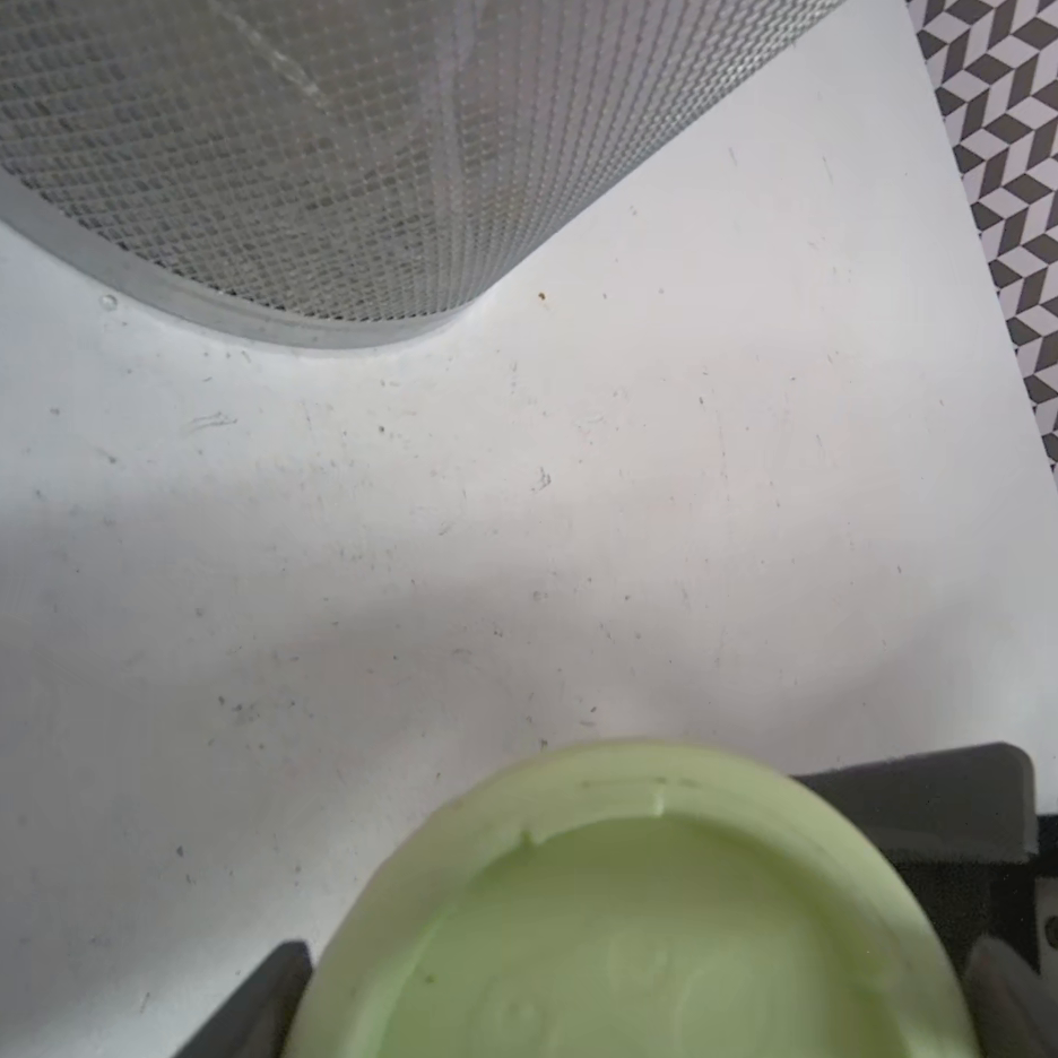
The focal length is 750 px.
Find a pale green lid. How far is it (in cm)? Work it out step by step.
Location: (647, 1039)
Edge pixels: (322, 957), (944, 957)
Apparent size = 944 - 322 = 622 px
Real size ≈ 6.6 cm
Distance from the camera = focal length * real size / apparent size = 750 * 6.6 / 622 = 8.0 cm
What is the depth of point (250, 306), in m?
0.19
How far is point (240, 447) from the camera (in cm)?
19.1
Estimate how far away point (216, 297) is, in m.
0.19
